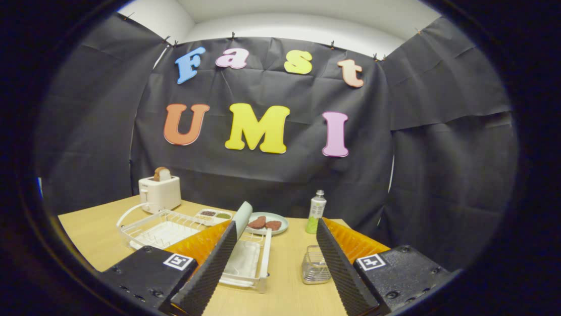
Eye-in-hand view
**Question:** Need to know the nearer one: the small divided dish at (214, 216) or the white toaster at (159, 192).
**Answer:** The white toaster

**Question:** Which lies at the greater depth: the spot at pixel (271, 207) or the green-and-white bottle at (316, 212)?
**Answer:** The spot at pixel (271, 207)

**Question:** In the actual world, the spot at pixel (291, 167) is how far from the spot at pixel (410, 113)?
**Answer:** 81.8 cm

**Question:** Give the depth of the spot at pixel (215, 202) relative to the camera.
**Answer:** 86.8 cm

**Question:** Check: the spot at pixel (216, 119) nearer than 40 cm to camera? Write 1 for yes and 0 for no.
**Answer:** 0

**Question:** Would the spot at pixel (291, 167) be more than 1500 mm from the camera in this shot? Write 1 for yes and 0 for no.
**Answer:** 0

